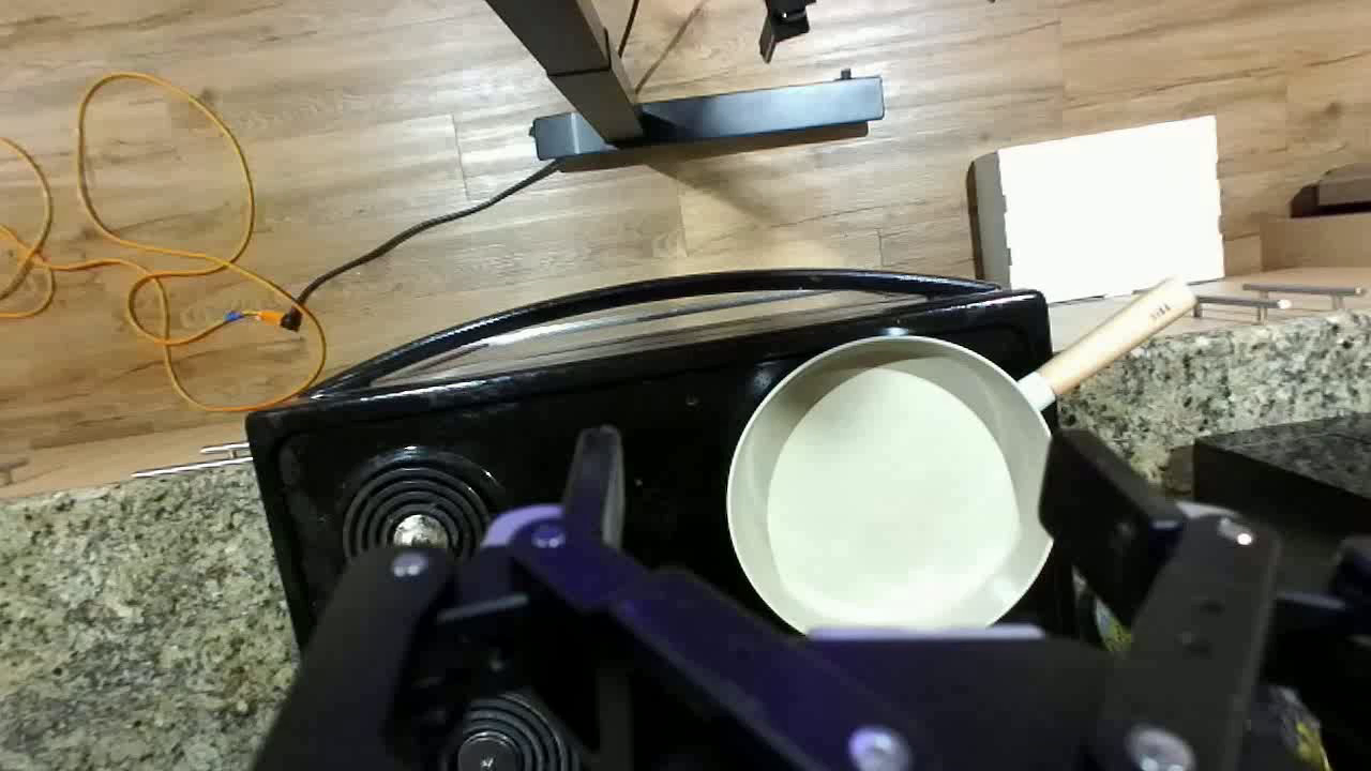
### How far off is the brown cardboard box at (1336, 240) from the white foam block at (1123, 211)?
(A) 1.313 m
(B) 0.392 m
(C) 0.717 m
B

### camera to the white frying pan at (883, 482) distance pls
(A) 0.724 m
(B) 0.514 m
A

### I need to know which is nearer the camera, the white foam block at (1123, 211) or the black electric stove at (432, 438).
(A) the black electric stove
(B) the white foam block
A

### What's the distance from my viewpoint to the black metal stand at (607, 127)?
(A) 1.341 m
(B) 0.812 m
A

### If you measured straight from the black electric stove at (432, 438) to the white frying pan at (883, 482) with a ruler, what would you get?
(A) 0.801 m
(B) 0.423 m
B

